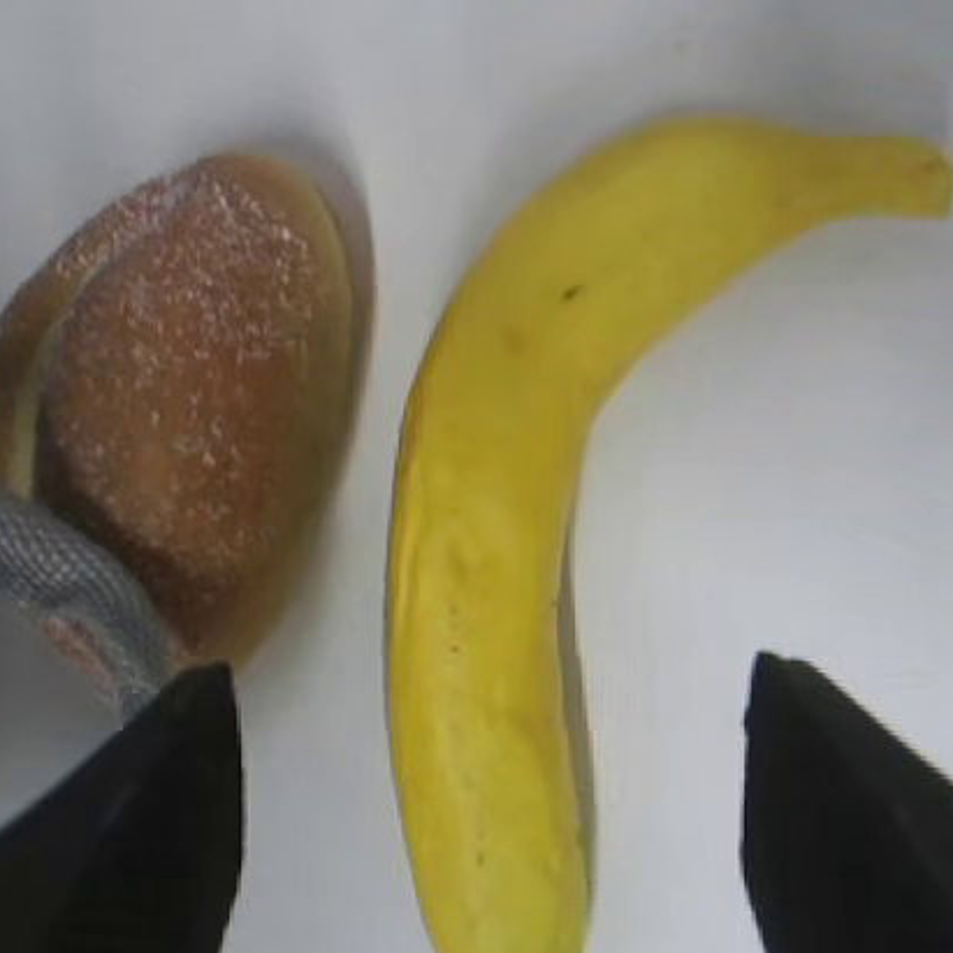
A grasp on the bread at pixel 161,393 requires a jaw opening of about 7.1 centimetres.
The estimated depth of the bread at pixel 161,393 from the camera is 20.3 centimetres.
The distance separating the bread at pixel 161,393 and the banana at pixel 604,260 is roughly 8.3 centimetres.
